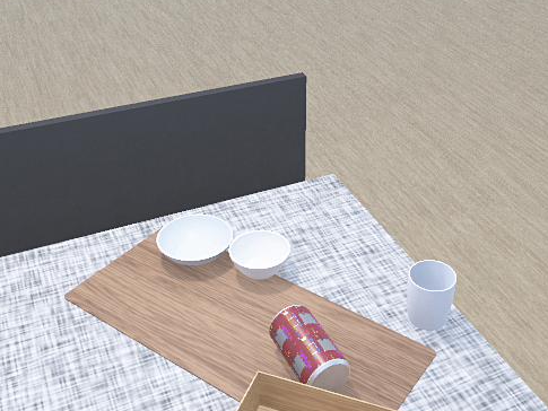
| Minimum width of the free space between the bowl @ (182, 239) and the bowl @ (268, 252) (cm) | 0.6 |
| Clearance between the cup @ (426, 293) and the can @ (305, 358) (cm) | 14.0 |
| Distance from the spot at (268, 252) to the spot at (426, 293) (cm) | 29.6 |
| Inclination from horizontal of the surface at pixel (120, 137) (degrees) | 90 |
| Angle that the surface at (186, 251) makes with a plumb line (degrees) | 90 |
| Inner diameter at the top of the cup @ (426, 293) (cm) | 6.7 |
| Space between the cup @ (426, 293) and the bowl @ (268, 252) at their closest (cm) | 19.8 |
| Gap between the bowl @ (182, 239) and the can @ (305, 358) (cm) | 18.5 |
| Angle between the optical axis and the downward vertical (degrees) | 55 |
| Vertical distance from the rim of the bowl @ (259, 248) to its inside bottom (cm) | 3.8 |
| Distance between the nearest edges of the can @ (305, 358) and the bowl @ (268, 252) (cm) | 11.1 |
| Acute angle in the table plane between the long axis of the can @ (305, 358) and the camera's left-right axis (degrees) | 65 |
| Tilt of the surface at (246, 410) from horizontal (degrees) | 90 |
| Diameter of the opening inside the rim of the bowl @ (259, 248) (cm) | 9.2 |
